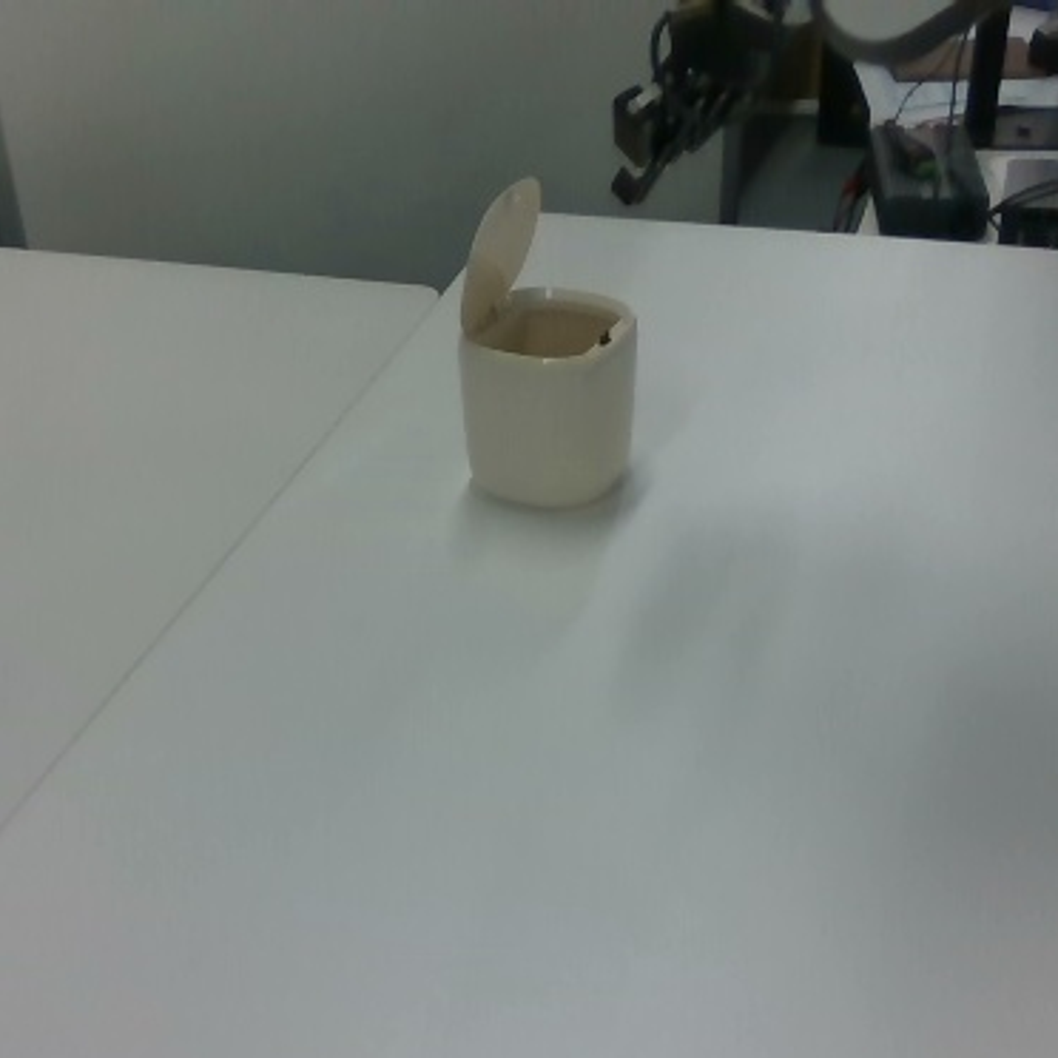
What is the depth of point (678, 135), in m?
1.18
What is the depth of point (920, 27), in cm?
94.5
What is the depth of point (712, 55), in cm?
111.7
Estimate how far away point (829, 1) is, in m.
0.96
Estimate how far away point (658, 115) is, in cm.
117.1
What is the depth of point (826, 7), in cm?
96.4
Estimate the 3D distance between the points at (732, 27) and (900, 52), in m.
0.17
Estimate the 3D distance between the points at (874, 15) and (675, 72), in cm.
20.9
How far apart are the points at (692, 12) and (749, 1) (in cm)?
4.7
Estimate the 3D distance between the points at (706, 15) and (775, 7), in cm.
5.3
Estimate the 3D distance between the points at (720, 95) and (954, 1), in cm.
25.7
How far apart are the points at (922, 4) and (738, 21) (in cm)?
18.4
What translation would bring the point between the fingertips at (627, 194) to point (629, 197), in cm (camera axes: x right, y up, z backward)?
0.0, -0.6, 1.3
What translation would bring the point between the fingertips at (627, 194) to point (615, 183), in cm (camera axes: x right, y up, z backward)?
-1.0, 0.3, 1.8
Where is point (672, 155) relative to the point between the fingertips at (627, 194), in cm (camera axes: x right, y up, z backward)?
2.7, 1.8, 3.6
